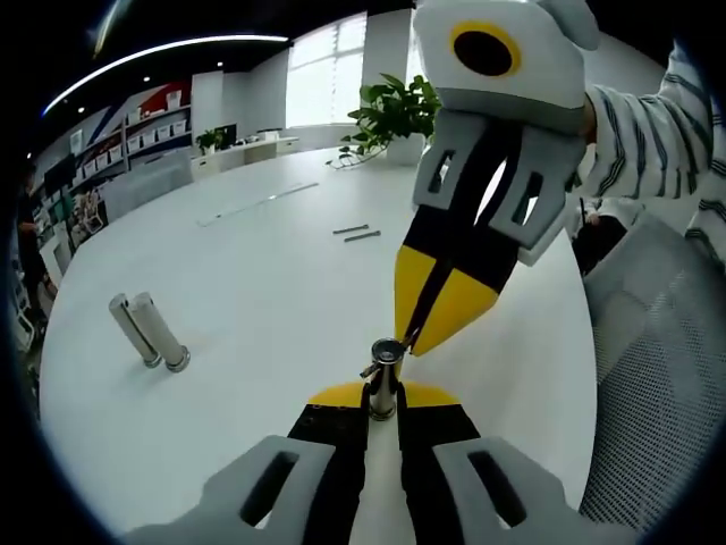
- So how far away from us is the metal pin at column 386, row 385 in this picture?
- 0.099m
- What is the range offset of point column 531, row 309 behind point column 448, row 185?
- 0.109m
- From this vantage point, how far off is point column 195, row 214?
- 0.391m
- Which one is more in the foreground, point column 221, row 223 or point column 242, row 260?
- point column 242, row 260
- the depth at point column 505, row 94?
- 0.070m
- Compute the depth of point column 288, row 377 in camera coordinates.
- 0.146m
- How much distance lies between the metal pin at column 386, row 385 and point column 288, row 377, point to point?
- 0.082m
